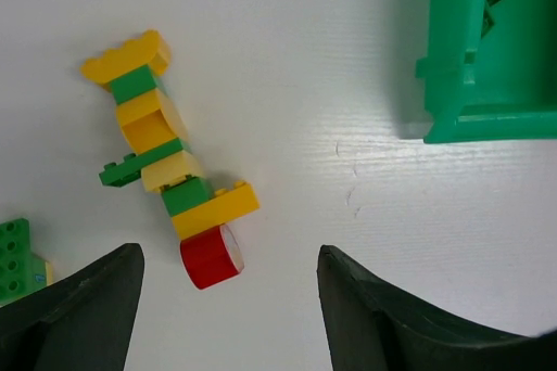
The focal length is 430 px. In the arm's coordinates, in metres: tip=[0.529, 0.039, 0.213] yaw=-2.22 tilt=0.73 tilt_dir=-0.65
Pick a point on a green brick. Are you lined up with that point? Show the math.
Green brick: at (139, 80)
Going straight down, the gripper lands at: (236, 194)
Offset right in the picture ≈ -0.068 m
Offset up in the picture ≈ 0.080 m
Picture right, in the arm's axes = (cos(yaw), sin(yaw)) = (cos(-2.22), sin(-2.22)) = (-0.605, -0.797)
Picture up, in the arm's axes = (-sin(yaw), cos(yaw)) = (0.797, -0.605)
Move = offset right * picture right + offset up * picture up = -0.068 * (-0.605, -0.797) + 0.080 * (0.797, -0.605) = (0.105, 0.006) m
Target = tip + move = (0.529, 0.039) + (0.105, 0.006) = (0.634, 0.045) m
Distance to move = sqrt(0.105^2 + 0.006^2) = 0.105 m
Lined up (within 0.02 m)? 0.105 >= 0.02, so no
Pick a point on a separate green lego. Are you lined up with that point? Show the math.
Separate green lego: at (19, 272)
Going straight down, the gripper lands at: (236, 194)
Offset right in the picture ≈ -0.168 m
Offset up in the picture ≈ -0.061 m
Picture right, in the arm's axes = (cos(yaw), sin(yaw)) = (cos(-2.22), sin(-2.22)) = (-0.605, -0.797)
Picture up, in the arm's axes = (-sin(yaw), cos(yaw)) = (0.797, -0.605)
Move = offset right * picture right + offset up * picture up = -0.168 * (-0.605, -0.797) + (-0.061) * (0.797, -0.605) = (0.053, 0.171) m
Target = tip + move = (0.529, 0.039) + (0.053, 0.171) = (0.582, 0.210) m
Distance to move = sqrt(0.053^2 + 0.171^2) = 0.179 m
Lined up (within 0.02 m)? 0.179 >= 0.02, so no
